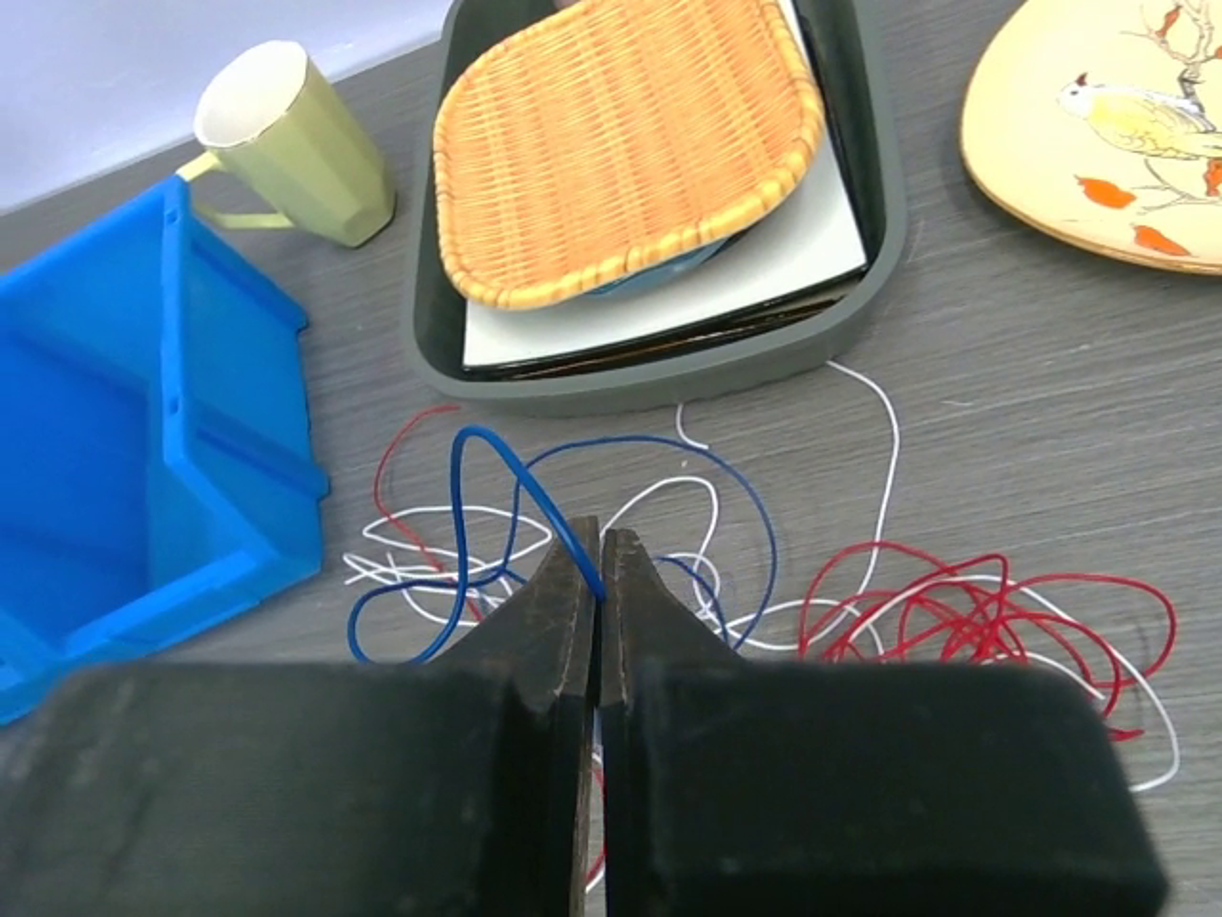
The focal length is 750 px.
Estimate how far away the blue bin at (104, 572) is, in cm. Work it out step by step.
Actual size ≈ 26.5 cm
Edge pixels: (163, 182), (163, 646)
Apparent size = 646 - 182 = 464 px
Distance = focal length * actual size / apparent size = 750 * 26.5 / 464 = 42.8 cm
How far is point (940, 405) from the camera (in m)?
0.34
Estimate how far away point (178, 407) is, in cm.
35.7
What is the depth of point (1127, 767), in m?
0.03
